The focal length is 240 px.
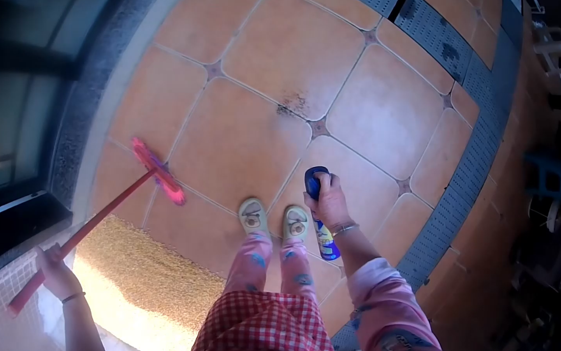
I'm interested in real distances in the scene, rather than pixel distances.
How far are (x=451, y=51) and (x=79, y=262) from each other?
2.505 metres

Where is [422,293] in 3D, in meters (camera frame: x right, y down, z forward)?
(0.899, 0.736, 1.184)

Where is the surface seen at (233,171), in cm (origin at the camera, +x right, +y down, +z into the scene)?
(-20.0, -1.5, 101.5)

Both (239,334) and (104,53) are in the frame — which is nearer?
(239,334)

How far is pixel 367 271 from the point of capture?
1.162 ft

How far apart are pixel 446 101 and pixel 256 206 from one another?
3.499ft

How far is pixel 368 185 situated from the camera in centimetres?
103.9

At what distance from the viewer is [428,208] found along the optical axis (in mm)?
1052

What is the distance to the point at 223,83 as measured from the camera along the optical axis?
3.071 ft

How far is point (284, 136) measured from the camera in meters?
0.994

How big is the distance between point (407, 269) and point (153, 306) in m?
1.498

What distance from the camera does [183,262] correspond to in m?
1.076

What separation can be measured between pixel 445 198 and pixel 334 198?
3.101 ft

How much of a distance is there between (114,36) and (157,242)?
99.1 cm

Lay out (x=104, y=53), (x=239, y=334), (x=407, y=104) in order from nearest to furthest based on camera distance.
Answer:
(x=239, y=334), (x=104, y=53), (x=407, y=104)

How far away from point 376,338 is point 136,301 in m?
1.454

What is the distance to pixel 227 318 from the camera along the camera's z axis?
0.535 meters

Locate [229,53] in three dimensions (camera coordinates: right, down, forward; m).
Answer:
(-0.214, -0.514, 0.908)

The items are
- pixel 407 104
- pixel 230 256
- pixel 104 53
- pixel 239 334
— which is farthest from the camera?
pixel 230 256

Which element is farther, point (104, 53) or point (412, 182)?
point (412, 182)

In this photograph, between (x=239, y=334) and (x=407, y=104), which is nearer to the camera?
(x=239, y=334)

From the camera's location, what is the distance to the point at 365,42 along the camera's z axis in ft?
2.959

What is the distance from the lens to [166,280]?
1.082 meters
